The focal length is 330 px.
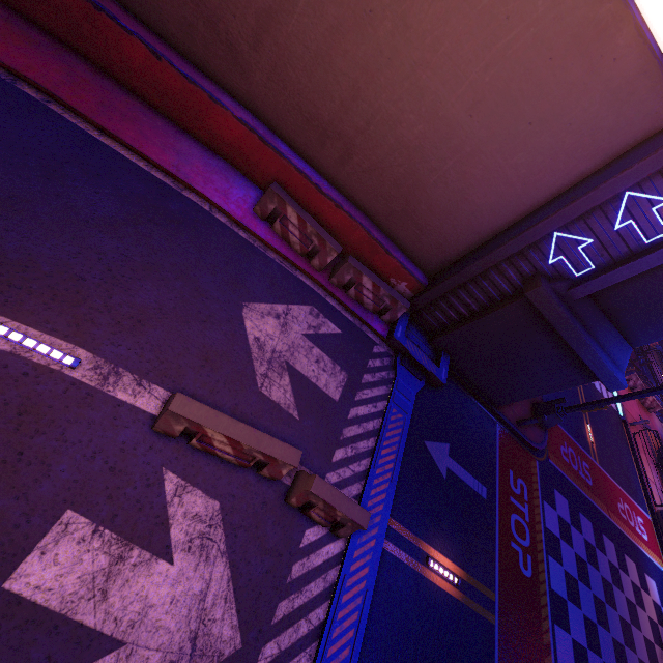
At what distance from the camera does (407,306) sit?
1011 centimetres

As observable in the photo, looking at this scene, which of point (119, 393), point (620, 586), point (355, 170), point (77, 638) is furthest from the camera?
point (620, 586)

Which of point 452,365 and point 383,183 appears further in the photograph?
point 452,365

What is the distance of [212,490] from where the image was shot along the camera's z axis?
5.77 meters

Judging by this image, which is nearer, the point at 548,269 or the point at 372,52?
the point at 372,52

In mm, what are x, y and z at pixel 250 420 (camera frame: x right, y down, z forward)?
(-1643, 1790, 6699)

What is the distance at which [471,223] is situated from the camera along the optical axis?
30.3ft

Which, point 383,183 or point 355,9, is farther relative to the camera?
point 383,183

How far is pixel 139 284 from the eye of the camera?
646 centimetres

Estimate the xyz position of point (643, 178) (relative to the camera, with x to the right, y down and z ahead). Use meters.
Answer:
(6.37, -3.11, 6.76)

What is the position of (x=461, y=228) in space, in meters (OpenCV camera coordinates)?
(3.69, -2.93, 9.41)

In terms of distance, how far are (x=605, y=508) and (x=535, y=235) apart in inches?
579

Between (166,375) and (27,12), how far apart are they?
8462mm

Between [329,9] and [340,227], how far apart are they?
4672mm

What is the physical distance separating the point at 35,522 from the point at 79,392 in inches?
70.0

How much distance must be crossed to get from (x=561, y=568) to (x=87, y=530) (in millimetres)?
13952

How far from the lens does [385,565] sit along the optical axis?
7207 mm

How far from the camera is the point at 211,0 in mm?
6996

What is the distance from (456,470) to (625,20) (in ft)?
34.8

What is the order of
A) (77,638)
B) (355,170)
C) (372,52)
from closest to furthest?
1. (77,638)
2. (372,52)
3. (355,170)

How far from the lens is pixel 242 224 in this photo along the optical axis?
8602mm

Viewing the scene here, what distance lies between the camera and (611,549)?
13906 mm

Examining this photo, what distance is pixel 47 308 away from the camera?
539 centimetres
